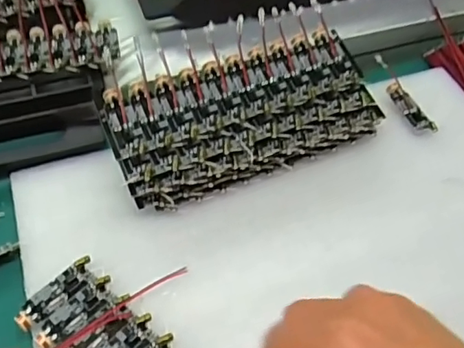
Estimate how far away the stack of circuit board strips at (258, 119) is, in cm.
33.5
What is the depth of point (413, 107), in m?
0.372
